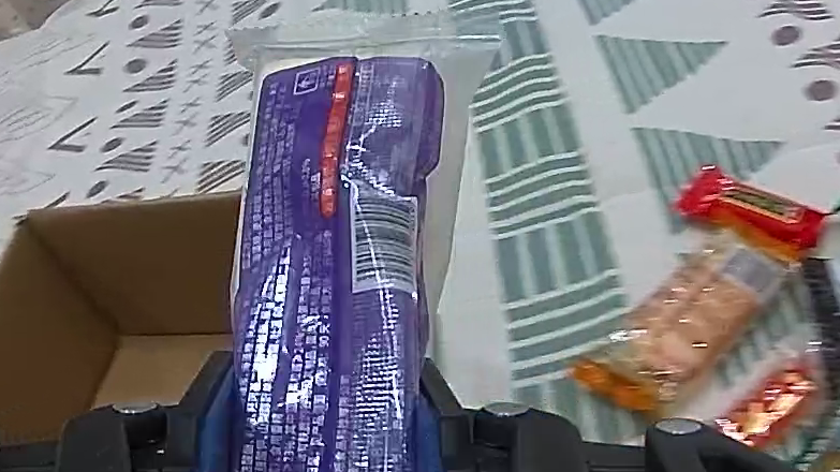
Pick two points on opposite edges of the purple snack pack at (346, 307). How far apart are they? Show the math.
Real size ≈ 3.3 cm
Endpoints: (233, 307), (426, 307)
Size in the image = 426 - 233 = 193 px
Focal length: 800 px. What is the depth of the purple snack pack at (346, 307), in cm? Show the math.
Distance = focal length * real size / size in the image = 800 * 3.3 / 193 = 13.7 cm
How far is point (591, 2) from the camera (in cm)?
47.7
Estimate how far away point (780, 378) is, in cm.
25.8
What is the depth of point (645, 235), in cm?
35.2
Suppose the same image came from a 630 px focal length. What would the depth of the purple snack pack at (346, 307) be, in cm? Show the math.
Distance = focal length * real size / size in the image = 630 * 3.3 / 193 = 10.8 cm
